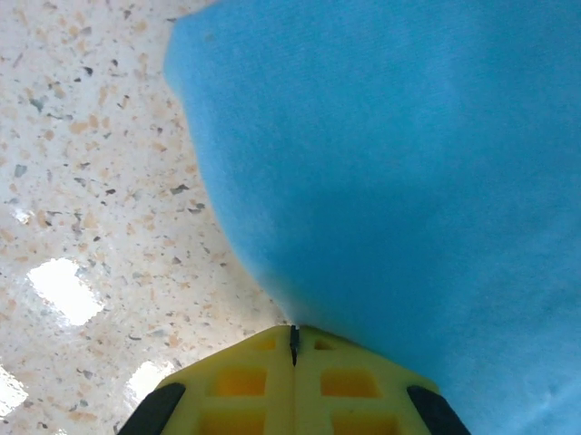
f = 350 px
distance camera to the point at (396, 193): 9.6 centimeters
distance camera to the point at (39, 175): 9.1 centimeters
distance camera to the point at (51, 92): 8.8 centimeters
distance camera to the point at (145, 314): 10.1 centimeters
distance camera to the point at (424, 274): 10.1 centimeters
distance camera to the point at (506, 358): 10.7 centimeters
